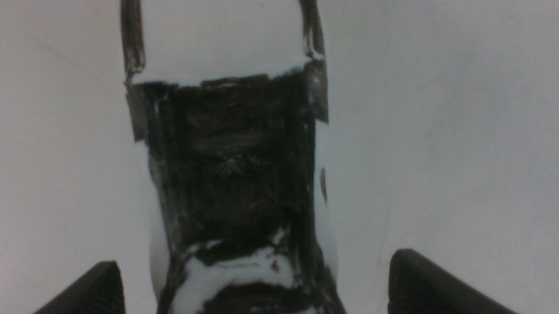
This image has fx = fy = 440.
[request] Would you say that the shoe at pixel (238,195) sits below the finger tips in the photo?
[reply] No
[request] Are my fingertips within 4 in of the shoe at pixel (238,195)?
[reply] Yes
